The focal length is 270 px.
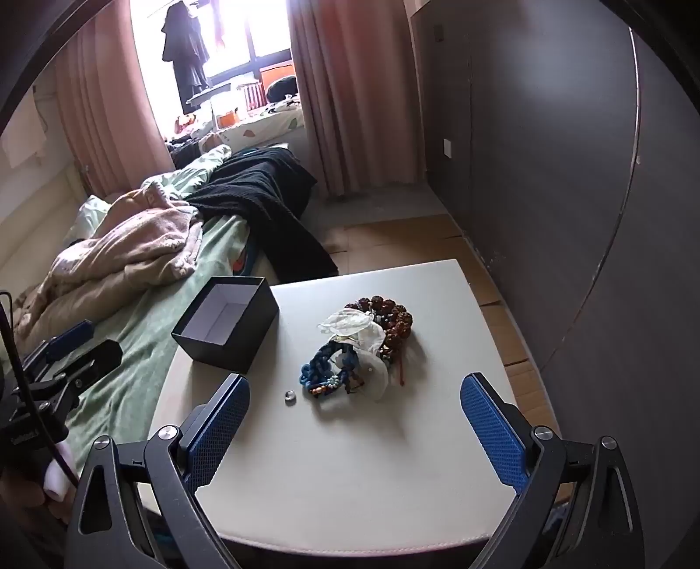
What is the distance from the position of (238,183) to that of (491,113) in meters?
0.870

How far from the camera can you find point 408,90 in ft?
3.683

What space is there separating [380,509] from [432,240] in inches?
44.79

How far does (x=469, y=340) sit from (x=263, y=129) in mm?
1669

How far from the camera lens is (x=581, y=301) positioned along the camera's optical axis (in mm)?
444

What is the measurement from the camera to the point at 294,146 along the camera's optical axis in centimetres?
139.1

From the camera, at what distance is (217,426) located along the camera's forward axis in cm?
7.7

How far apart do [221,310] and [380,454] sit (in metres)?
0.309

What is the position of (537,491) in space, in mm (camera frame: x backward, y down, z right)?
(-42, 47, 45)

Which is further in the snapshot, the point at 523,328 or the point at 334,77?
the point at 334,77

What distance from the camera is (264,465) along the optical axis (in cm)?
21.8

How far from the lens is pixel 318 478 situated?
8.09 inches

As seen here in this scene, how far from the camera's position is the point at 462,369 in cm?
25.9

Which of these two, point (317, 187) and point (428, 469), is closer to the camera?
point (428, 469)

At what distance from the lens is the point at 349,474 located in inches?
8.08

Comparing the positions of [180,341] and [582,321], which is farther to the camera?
[582,321]

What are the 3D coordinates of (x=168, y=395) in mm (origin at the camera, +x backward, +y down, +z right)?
(-284, 126, -250)
